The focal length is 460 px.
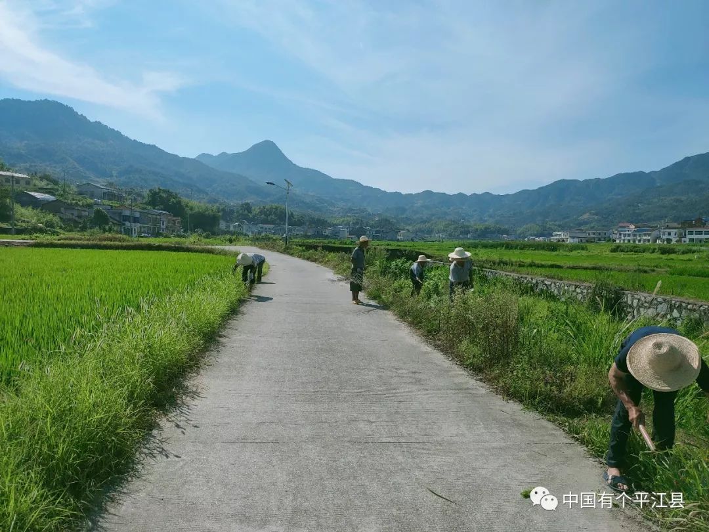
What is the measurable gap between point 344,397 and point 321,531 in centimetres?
234

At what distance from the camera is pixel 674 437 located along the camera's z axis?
3.25m

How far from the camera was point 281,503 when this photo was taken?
2.84 metres

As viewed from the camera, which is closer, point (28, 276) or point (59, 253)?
point (28, 276)

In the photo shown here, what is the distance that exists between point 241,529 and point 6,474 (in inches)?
51.8

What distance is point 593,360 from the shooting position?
18.0ft

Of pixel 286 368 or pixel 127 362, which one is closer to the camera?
pixel 127 362

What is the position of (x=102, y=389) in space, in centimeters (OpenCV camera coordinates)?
(-205, 100, 375)

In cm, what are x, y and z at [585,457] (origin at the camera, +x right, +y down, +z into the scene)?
(181, 150, 363)

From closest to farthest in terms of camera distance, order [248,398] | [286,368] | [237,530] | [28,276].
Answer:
[237,530] < [248,398] < [286,368] < [28,276]

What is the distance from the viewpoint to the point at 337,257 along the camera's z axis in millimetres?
27297

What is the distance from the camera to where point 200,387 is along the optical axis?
16.6 feet

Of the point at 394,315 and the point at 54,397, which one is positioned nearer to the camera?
the point at 54,397

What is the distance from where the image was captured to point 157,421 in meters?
4.04

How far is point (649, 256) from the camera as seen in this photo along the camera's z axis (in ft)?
128

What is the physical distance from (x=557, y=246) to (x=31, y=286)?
62676mm

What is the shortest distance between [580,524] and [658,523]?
0.45 metres

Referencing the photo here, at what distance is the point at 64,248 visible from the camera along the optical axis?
100 ft

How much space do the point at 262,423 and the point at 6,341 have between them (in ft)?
10.1

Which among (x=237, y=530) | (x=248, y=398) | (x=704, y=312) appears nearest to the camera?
(x=237, y=530)

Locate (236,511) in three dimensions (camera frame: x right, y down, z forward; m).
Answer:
(-0.70, 1.45, 2.74)

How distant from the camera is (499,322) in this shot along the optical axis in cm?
589

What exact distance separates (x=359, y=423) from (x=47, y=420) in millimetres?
2392
